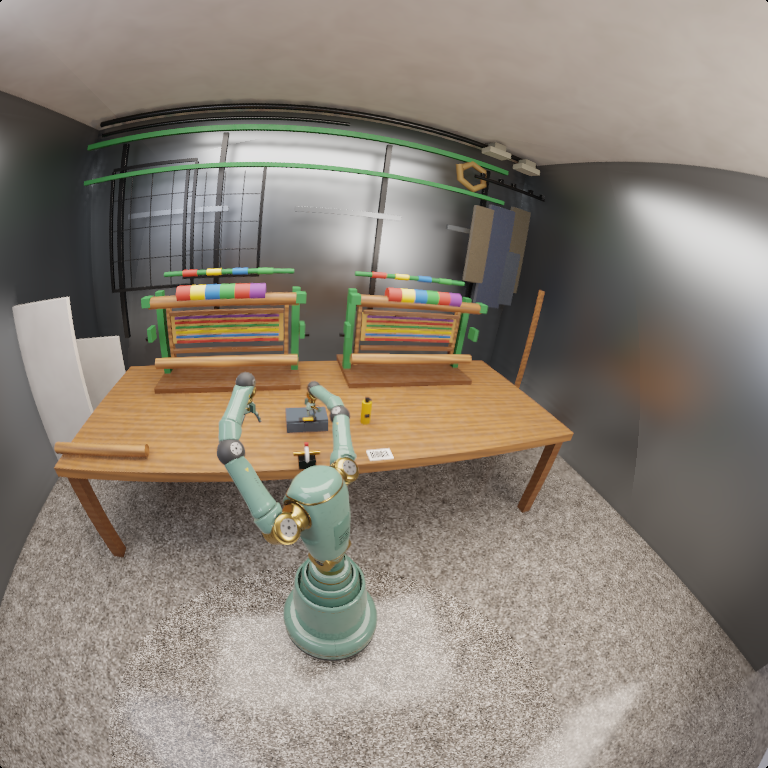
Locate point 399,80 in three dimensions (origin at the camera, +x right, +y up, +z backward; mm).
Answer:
(108, 2120, -1580)

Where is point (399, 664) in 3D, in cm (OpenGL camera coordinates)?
(7.8, -140.7, -121.2)

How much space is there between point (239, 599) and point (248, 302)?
5.614 ft

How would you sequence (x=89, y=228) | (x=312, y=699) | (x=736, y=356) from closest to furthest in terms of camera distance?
1. (x=312, y=699)
2. (x=736, y=356)
3. (x=89, y=228)

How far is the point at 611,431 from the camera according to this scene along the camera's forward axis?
2.418 metres

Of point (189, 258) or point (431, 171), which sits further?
point (431, 171)

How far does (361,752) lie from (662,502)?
2662 mm

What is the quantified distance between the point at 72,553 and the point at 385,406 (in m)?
2.417

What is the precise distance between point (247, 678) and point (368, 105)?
399.2cm

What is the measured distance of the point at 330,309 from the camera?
330.4cm

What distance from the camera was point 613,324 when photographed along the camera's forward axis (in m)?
2.365

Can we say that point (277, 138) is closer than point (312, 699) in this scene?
No

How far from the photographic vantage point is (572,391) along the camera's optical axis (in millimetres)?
2885

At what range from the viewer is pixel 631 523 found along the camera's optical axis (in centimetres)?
210.0

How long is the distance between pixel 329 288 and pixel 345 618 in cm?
288.5

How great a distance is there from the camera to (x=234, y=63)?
1.222 meters

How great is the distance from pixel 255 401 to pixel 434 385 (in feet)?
4.116

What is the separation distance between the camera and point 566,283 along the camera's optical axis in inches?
112.58

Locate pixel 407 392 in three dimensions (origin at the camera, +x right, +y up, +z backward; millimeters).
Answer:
(160, -58, -2224)

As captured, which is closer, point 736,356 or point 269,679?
point 269,679

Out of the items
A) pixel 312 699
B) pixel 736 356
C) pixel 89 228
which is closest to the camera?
pixel 312 699

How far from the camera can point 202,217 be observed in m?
2.482

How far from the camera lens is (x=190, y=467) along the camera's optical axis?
127.4 centimetres
